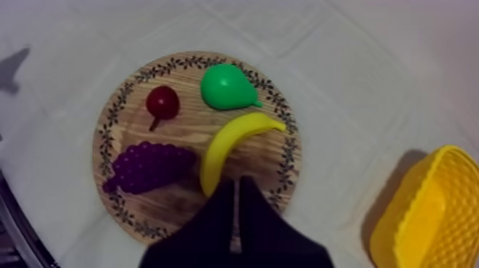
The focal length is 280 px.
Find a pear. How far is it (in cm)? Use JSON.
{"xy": [227, 88], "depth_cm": 36.2}
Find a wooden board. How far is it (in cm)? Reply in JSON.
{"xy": [105, 142], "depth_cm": 36.8}
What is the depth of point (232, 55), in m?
0.438
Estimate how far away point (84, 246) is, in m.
0.327
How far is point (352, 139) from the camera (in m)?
0.424
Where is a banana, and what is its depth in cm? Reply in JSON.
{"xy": [232, 142], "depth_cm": 36.1}
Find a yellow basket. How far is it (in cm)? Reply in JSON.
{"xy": [428, 214], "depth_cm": 40.1}
